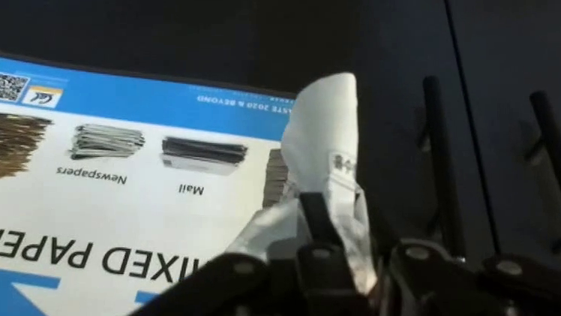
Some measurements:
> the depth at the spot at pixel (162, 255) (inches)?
12.8 in, roughly.
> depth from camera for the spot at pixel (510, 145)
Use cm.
I'd say 42.1 cm.
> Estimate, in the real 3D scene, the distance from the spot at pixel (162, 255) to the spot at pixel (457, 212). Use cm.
I'd say 17.8 cm.
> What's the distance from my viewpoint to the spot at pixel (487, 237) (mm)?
It's roughly 363 mm from the lens.
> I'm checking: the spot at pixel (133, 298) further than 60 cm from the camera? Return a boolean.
false
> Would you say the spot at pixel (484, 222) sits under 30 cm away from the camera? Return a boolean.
false
